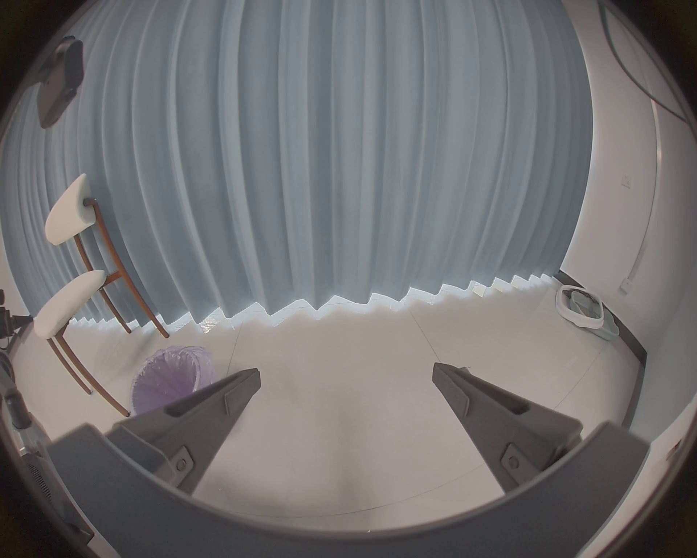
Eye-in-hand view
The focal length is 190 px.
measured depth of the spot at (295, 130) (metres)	0.46
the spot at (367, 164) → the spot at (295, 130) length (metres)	0.25
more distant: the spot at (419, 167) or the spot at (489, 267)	spot at (489, 267)
